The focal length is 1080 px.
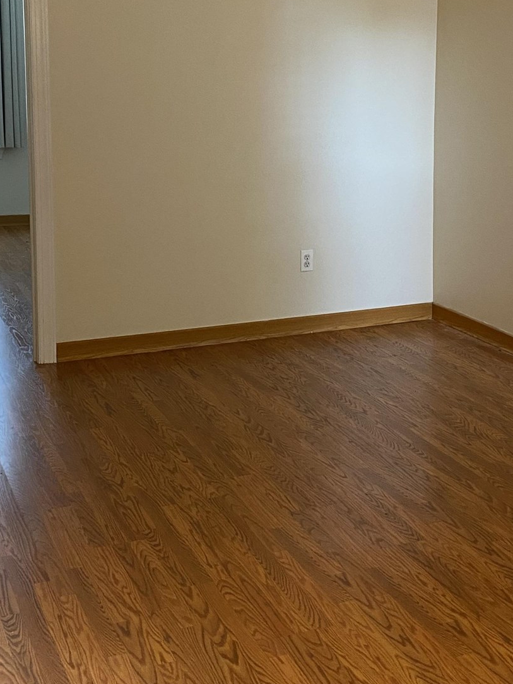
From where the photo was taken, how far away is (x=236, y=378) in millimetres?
4936

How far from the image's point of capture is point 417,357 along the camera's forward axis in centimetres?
523

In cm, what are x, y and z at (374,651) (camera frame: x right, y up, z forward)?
(29, -74, 272)

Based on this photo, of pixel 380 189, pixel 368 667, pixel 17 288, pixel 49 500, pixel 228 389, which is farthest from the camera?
pixel 17 288

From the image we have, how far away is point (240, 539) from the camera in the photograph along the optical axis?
3.34 m

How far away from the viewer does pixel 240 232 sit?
17.8 ft

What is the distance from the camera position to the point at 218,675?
2634 millimetres

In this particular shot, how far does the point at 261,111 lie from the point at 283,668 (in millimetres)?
3268

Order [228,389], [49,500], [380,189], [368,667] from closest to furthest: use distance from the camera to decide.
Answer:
1. [368,667]
2. [49,500]
3. [228,389]
4. [380,189]

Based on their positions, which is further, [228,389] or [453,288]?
[453,288]

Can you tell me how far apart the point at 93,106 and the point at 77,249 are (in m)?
0.67

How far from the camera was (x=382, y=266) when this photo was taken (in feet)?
19.0

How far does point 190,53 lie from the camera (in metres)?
5.11

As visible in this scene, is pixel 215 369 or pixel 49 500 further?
pixel 215 369

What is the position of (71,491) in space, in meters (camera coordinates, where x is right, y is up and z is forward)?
(-0.61, -0.49, 3.74)

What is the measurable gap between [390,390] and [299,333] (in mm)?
1030

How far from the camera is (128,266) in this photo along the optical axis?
526 centimetres

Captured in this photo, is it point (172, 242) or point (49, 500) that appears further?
point (172, 242)

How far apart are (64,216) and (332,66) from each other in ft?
5.07

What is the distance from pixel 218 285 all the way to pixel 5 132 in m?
4.29

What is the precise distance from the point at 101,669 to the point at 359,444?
1.66 meters

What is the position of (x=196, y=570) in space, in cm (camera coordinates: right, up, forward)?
(-16, -63, 315)

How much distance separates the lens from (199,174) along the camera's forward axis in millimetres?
5273
